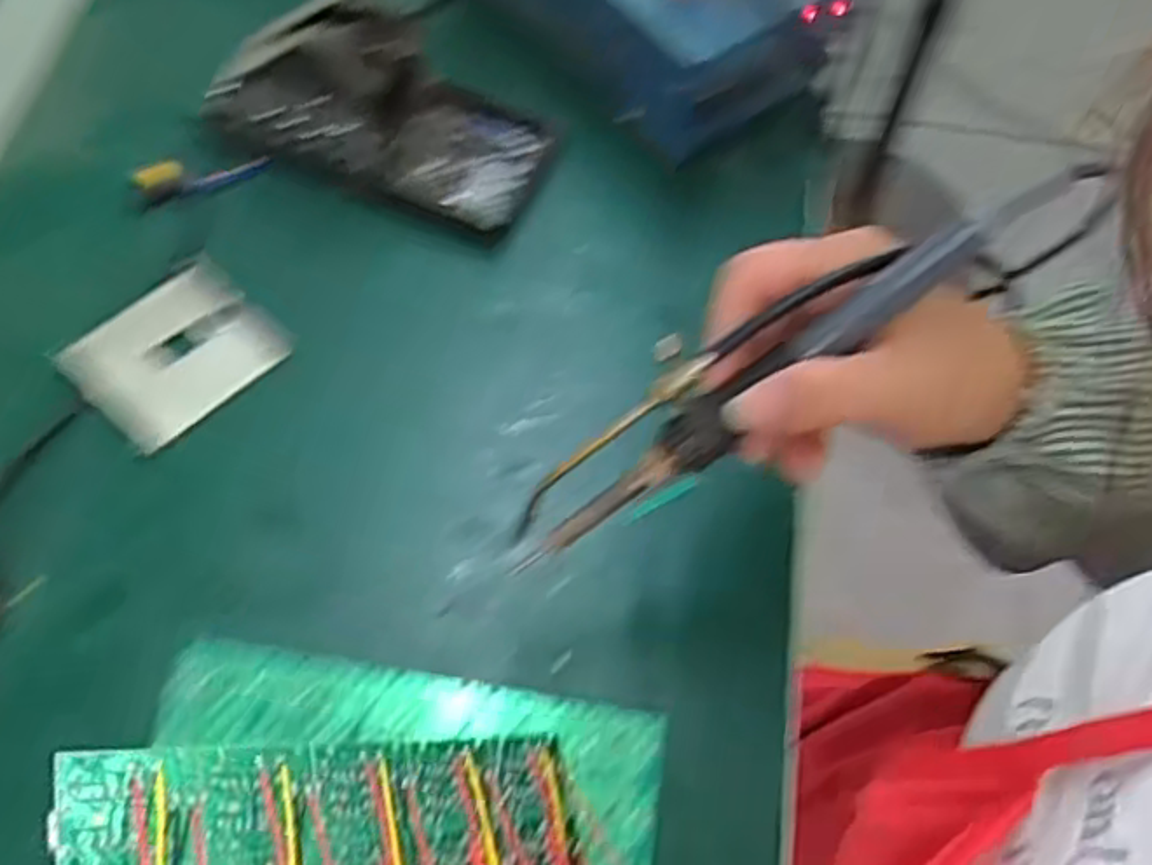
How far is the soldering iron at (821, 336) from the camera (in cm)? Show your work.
Edges: (518, 521), (1105, 166)
Physical size across the line of sight ~ 22.2 cm
Size in pixels = sqrt((1105 - 518)**2 + (521 - 166)**2) = 686 px
Focal length ~ 1060 px
Depth = focal length * physical size / size in pixels = 1060 * 22.2 / 686 = 34.3 cm
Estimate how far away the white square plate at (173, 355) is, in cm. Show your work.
Edges: (94, 408), (246, 298)
Physical size across the line of sight ~ 8.0 cm
Size in pixels = sqrt((246 - 94)**2 + (408 - 298)**2) = 188 px
Depth = focal length * physical size / size in pixels = 1060 * 8.0 / 188 = 45.1 cm
